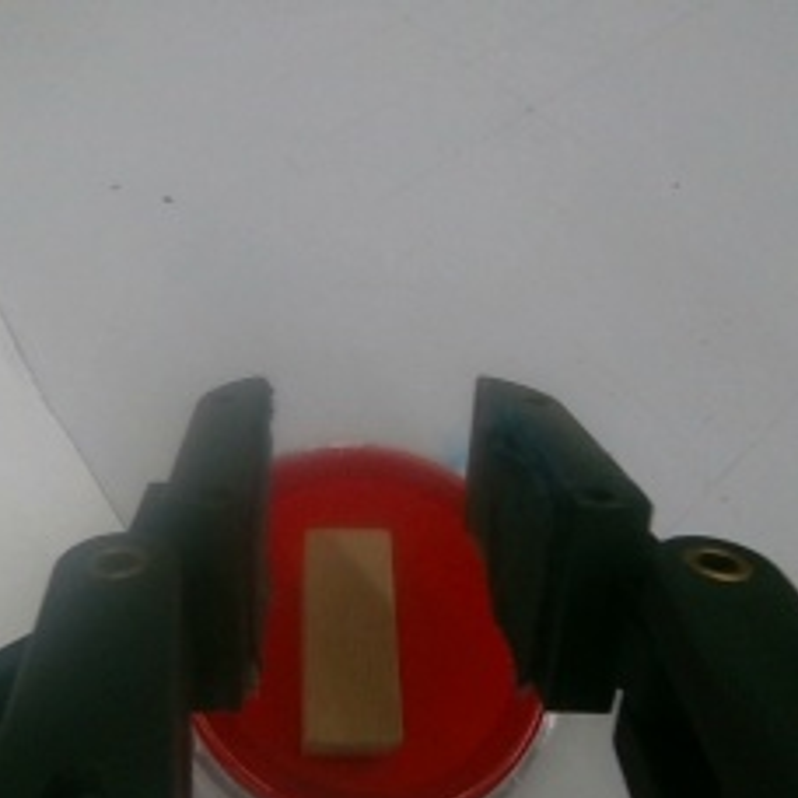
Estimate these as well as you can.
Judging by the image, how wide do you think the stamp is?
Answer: Approximately 1.5 cm.
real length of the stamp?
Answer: Approximately 3.6 cm.
